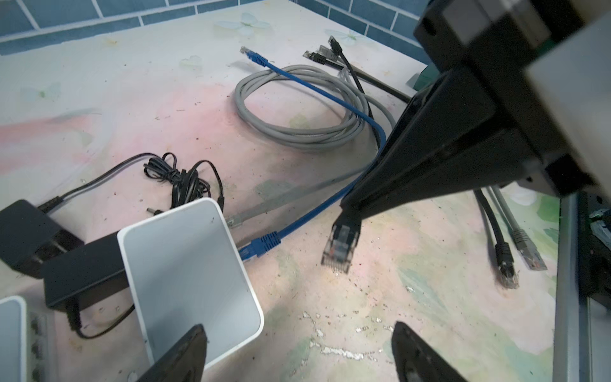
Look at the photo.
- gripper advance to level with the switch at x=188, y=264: 58 millimeters.
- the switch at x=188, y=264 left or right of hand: Left.
